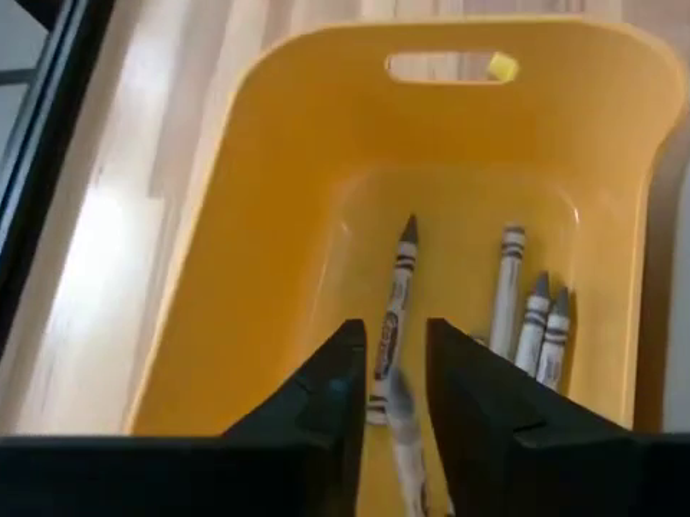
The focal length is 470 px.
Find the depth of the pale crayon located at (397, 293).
20.2 centimeters.
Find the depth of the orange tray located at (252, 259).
18.3 centimeters.
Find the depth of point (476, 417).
7.0 centimeters.
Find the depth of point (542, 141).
18.5 centimeters.
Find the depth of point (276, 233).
19.7 centimeters.
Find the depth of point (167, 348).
14.7 centimeters.
